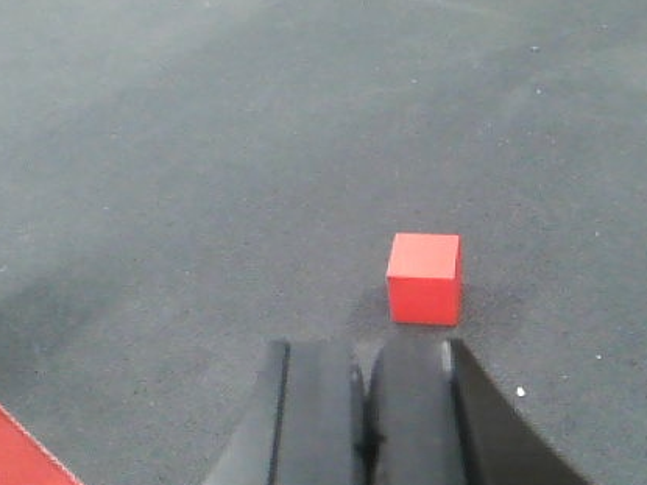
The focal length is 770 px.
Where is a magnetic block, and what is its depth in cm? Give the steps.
Pixel: (426, 262)
Edges: (424, 234), (424, 323)
Span in pixels = 323 - 234 = 89 px
True span ≈ 4.7 cm
Depth = focal length × true span / span in pixels = 770 × 4.7 / 89 = 40.7 cm
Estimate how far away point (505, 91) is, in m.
0.587
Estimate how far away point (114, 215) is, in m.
0.519
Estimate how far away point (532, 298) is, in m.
0.413
